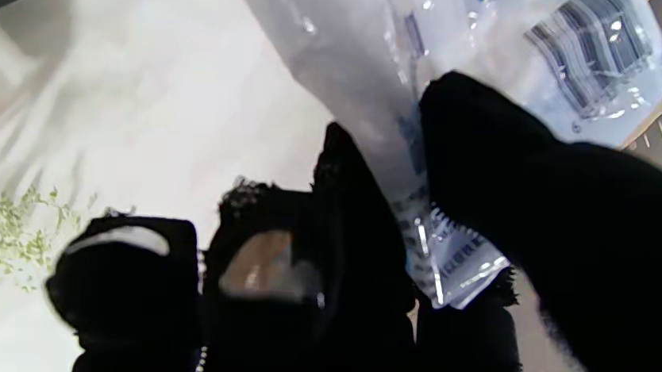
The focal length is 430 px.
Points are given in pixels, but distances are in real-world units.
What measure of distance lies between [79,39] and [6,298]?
1.043ft

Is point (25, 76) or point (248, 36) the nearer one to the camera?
point (25, 76)

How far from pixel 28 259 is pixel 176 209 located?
0.567ft

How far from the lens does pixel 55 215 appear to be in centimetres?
53.8

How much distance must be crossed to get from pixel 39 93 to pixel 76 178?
10.4 cm

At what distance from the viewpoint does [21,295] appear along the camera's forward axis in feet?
1.748

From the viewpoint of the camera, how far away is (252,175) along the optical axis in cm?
60.7

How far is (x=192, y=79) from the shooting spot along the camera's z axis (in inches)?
22.65

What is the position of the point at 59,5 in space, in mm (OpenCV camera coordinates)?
(-312, -208, 519)

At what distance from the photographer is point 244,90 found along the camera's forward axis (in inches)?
23.44

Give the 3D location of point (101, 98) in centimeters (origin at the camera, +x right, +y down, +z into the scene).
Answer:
(-27.7, -10.6, 54.4)

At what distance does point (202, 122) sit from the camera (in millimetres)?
584

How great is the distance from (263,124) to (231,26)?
0.436 feet

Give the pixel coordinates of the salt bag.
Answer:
(466, 51)

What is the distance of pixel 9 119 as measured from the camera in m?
0.513

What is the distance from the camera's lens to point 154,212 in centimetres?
57.5
